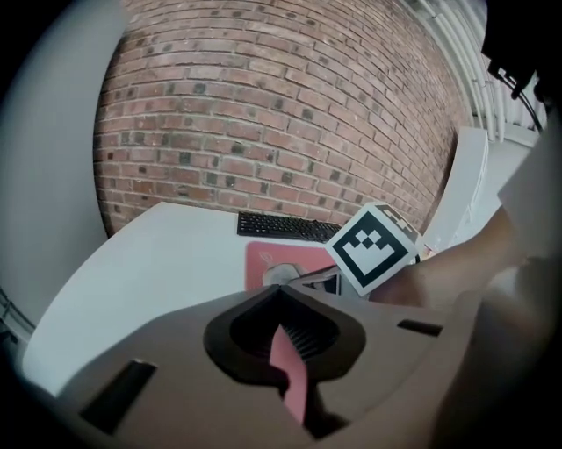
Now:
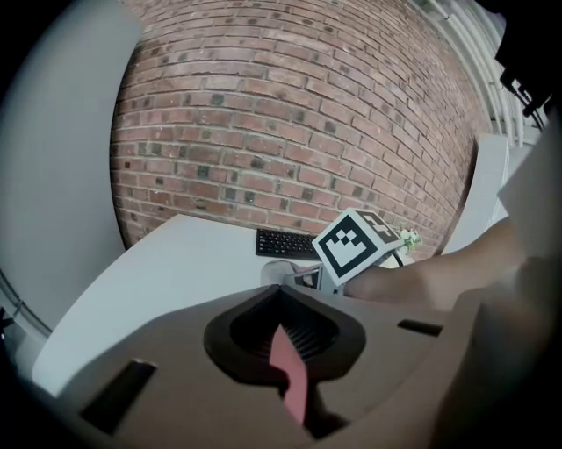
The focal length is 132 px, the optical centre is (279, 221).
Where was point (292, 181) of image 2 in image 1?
[272, 165]
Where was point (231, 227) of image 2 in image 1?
[213, 212]
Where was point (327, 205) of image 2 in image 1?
[306, 188]
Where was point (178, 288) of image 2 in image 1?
[162, 265]
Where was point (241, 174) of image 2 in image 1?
[221, 159]
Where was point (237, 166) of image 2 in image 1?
[218, 151]
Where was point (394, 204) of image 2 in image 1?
[372, 188]
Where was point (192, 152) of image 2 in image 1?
[175, 139]
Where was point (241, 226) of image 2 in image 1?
[223, 211]
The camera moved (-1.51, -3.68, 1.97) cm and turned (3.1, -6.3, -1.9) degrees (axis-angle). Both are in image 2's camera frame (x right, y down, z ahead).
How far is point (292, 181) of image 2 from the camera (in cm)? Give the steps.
Match in image 1: (272, 165)
Lens distortion: small
Without the rotation = (272, 165) rotated by (-3.1, 6.3, 1.9) degrees = (288, 173)
Disparity in y = 173 - 181 = -8 px, too small to triangulate
Depth by eye ≈ 42.8 cm
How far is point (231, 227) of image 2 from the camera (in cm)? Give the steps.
Match in image 1: (213, 212)
Lens distortion: small
Without the rotation = (213, 212) rotated by (-3.1, 6.3, 1.9) degrees = (231, 218)
Disparity in y = 218 - 227 = -9 px, too small to triangulate
Depth by eye ≈ 44.5 cm
